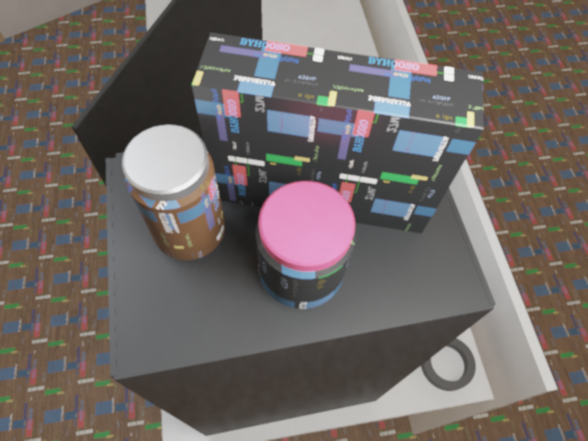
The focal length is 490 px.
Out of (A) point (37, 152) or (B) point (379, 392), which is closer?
(B) point (379, 392)

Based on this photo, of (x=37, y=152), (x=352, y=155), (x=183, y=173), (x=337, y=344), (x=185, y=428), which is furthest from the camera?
(x=37, y=152)

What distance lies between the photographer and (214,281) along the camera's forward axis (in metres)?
0.457

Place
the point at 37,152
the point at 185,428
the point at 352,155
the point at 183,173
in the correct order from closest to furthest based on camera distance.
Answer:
the point at 183,173 < the point at 352,155 < the point at 185,428 < the point at 37,152

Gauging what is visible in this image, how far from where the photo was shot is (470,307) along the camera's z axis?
45.3cm

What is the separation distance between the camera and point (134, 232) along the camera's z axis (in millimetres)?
478

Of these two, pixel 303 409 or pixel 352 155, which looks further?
pixel 303 409

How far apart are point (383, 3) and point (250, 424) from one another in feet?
4.106

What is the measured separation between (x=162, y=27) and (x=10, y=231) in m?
1.733

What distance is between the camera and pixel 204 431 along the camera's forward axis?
87.4 centimetres

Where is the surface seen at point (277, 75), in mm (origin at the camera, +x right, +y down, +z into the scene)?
(-12, -106, 358)

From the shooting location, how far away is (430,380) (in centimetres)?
100.5

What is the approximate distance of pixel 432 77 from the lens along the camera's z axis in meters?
0.362

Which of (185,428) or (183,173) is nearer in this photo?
(183,173)

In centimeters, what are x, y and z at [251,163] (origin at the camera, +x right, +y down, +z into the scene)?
(-3.8, -5.0, 42.9)

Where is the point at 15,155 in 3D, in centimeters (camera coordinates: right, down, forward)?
(-131.2, -30.5, 229.7)

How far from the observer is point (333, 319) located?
1.456 feet

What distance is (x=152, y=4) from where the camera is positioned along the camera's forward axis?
5.003ft

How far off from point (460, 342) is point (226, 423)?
51.7 centimetres

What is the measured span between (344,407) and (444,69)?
31.02 inches

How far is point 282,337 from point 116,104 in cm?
46.6

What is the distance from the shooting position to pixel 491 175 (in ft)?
7.651

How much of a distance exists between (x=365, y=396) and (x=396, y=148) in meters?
0.630
